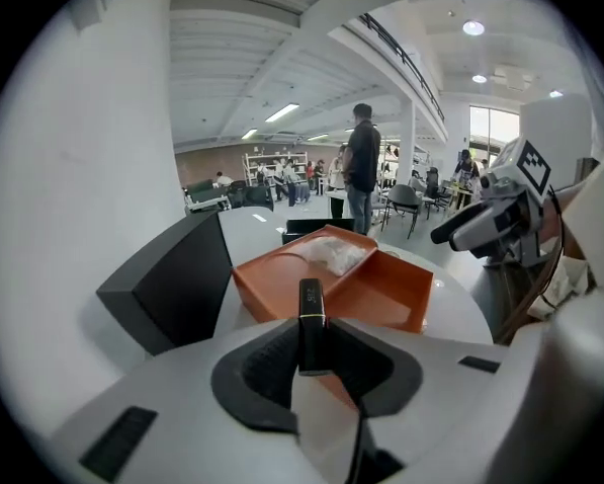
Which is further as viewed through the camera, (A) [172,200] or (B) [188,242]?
(A) [172,200]

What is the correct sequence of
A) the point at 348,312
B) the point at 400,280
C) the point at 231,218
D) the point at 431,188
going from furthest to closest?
1. the point at 431,188
2. the point at 231,218
3. the point at 400,280
4. the point at 348,312

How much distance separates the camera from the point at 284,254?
276mm

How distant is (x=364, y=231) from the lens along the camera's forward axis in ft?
5.868

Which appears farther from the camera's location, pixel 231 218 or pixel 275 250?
pixel 231 218

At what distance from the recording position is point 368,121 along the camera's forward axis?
123.4cm

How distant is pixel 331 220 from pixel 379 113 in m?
4.569

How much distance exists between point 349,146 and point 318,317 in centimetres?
160.5

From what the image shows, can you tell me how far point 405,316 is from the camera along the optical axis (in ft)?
0.675

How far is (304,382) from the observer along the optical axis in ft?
0.473

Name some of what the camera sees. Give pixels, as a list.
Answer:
- gold band [312,315]

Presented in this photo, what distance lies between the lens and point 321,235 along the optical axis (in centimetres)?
34.2

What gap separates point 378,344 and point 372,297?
212mm

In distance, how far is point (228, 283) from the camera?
0.313 m

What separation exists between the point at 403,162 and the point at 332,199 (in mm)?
1655

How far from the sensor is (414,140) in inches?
88.15

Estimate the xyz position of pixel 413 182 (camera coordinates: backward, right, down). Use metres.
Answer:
(-2.610, 2.282, -1.245)

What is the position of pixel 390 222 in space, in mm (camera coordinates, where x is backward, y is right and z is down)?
(-2762, 1746, -402)
